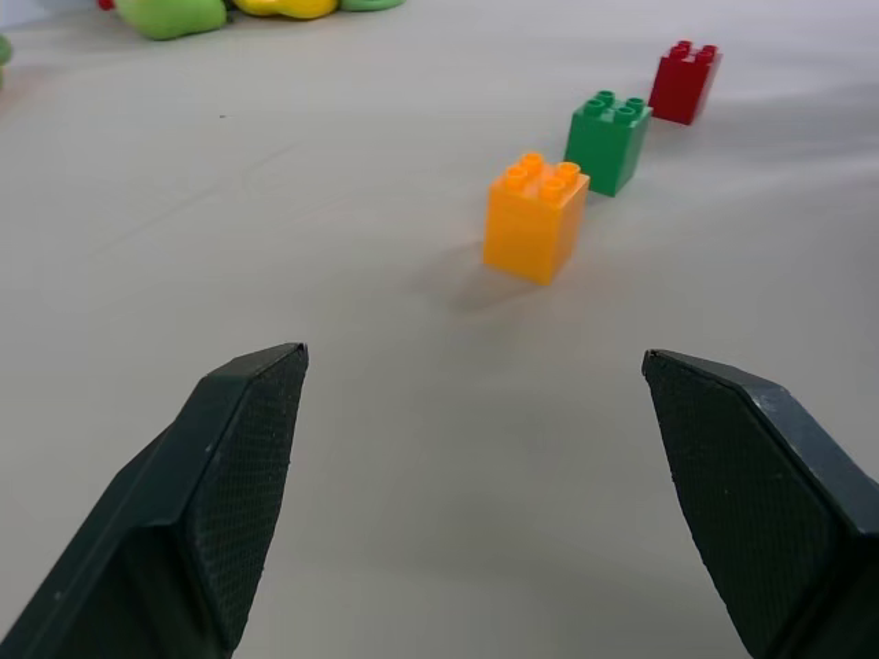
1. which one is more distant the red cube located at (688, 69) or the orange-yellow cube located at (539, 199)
the red cube
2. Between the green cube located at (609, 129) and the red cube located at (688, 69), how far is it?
about 123 mm
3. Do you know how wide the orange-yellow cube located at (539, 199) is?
about 39 mm
